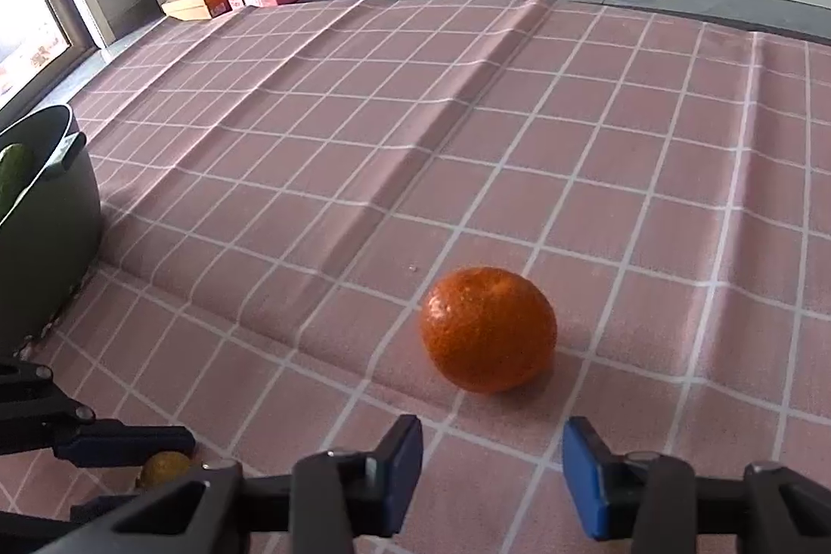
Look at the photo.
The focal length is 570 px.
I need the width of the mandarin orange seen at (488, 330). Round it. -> 5 centimetres.
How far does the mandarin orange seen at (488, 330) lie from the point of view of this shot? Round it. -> 18 centimetres.
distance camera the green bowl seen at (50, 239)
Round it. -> 25 centimetres.
